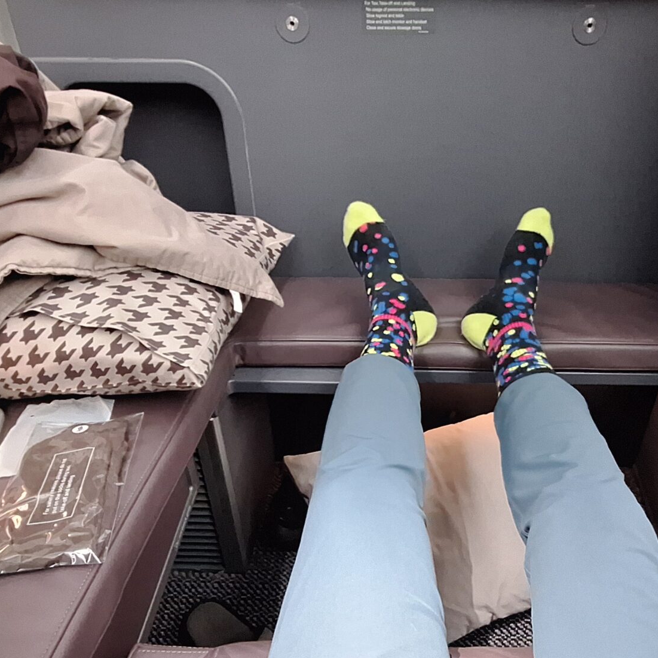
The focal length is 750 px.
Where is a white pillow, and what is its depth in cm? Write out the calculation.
Location: (464, 525)
Opposite edges: (428, 433), (507, 614)
Size in the image = sqrt((507 - 428)^2 + (614 - 433)^2) = 197 px
Actual size ≈ 29.5 cm
Distance from the camera = focal length * actual size / size in the image = 750 * 29.5 / 197 = 112.3 cm
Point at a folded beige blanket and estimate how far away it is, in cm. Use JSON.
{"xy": [74, 234], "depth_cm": 83.6}
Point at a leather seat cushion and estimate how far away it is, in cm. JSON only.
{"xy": [561, 328], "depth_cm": 111.8}
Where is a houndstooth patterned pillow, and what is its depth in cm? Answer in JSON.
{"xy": [123, 326], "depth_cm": 81.7}
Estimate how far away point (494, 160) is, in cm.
118.9
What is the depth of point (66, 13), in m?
1.082
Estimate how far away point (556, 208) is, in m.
1.232
